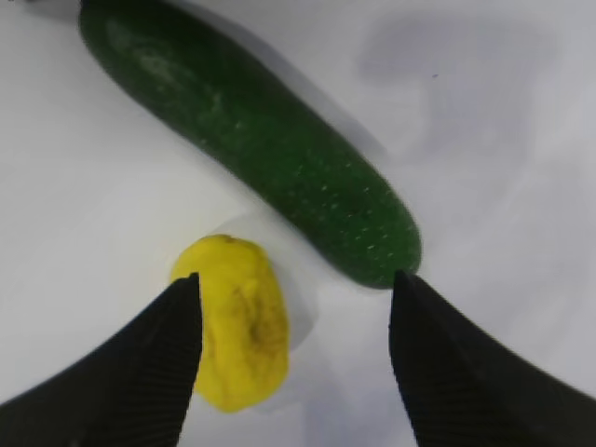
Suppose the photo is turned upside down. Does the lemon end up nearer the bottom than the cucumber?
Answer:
no
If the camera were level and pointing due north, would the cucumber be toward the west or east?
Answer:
west
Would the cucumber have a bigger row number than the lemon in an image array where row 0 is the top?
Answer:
no
